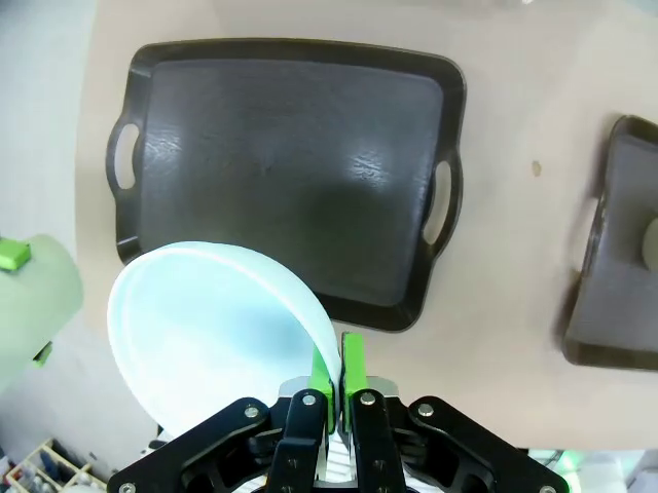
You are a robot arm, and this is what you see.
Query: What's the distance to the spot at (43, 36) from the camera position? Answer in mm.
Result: 1173
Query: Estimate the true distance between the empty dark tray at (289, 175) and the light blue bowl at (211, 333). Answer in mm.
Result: 249
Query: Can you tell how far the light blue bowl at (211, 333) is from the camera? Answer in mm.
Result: 179
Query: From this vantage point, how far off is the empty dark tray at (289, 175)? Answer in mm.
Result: 394
